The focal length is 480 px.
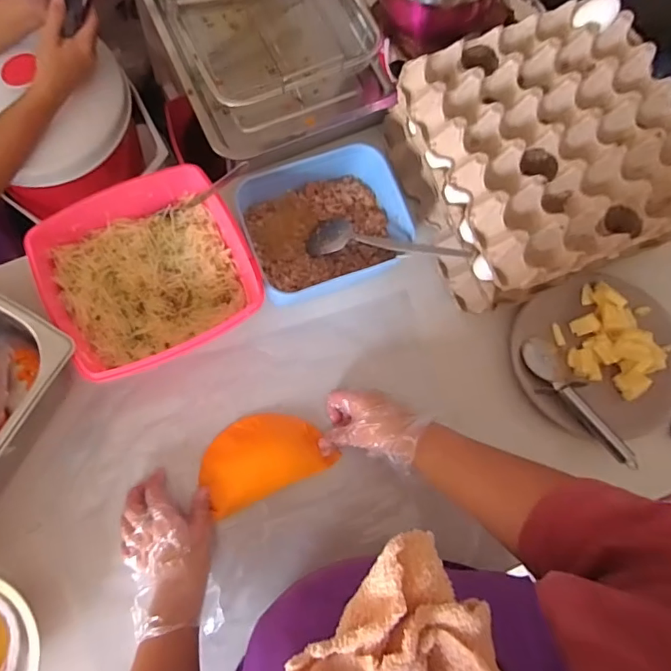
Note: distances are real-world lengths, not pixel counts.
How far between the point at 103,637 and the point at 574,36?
910 millimetres

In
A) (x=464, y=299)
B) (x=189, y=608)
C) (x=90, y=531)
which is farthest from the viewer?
(x=464, y=299)

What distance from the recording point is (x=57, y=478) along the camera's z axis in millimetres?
517

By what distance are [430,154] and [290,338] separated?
273 millimetres

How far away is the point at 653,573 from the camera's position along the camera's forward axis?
1.136ft

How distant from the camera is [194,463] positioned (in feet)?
1.848

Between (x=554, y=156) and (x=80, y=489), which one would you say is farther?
(x=554, y=156)

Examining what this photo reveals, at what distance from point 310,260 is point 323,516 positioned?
321 millimetres

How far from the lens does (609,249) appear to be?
58.6 centimetres

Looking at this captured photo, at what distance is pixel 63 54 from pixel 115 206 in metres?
0.243

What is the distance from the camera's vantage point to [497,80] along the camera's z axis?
2.018ft

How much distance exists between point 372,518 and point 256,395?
0.665ft

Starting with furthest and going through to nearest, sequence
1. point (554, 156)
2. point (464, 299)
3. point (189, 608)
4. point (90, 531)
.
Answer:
point (464, 299)
point (554, 156)
point (90, 531)
point (189, 608)

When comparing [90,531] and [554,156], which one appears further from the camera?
[554,156]

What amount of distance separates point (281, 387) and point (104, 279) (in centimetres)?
24.8

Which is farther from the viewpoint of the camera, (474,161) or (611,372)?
(611,372)

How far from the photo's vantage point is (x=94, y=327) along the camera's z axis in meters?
0.511

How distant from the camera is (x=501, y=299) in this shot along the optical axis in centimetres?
62.9

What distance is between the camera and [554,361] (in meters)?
0.671

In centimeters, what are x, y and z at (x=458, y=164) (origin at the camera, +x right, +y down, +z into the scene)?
(13.1, -19.1, 59.0)

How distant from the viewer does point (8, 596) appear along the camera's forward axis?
1.402ft

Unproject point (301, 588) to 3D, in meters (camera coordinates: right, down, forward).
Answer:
(-0.025, 0.168, 0.310)

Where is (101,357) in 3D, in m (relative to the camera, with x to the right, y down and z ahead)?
(-0.268, 0.025, 0.510)
